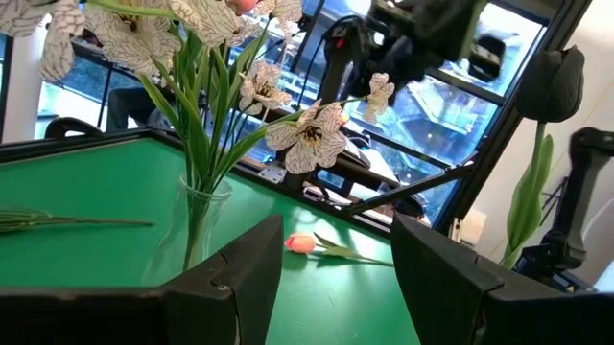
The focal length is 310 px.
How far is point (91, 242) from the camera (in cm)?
36.2
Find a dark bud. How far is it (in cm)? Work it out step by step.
Pixel: (551, 89)
Edge pixels: (549, 122), (552, 50)
Size in the image = sqrt((552 - 549)^2 + (122 - 50)^2) = 72 px
True size: about 4.5 cm
Distance = focal length * true size / size in the image = 310 * 4.5 / 72 = 19.4 cm
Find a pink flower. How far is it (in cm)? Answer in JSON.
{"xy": [301, 241], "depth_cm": 52.1}
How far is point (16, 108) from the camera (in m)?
1.829
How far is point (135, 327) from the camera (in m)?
0.036
